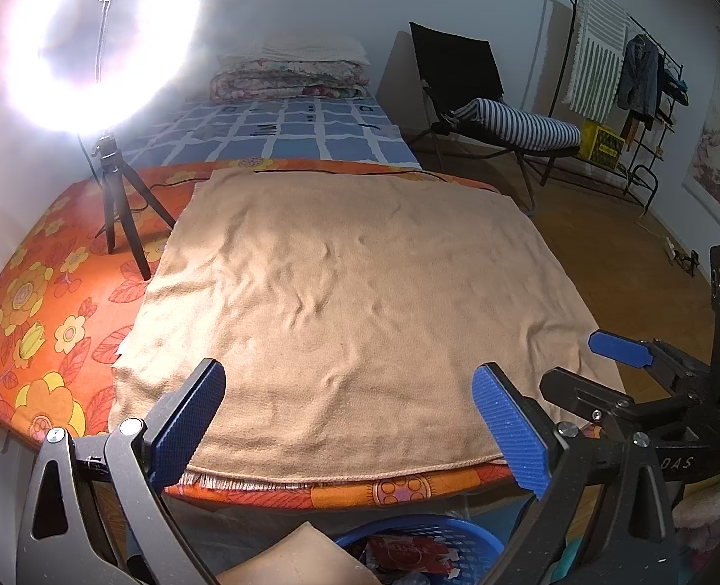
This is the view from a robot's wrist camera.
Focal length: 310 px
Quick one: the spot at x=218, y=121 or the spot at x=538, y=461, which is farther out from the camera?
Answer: the spot at x=218, y=121
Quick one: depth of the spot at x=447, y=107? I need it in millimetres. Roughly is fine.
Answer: 1099 mm
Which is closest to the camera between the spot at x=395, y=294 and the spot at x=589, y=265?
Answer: the spot at x=395, y=294
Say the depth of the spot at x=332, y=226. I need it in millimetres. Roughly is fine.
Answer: 454 mm
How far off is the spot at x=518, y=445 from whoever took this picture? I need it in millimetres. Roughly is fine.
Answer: 78 mm
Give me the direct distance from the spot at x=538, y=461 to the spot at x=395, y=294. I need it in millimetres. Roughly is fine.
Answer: 319 mm
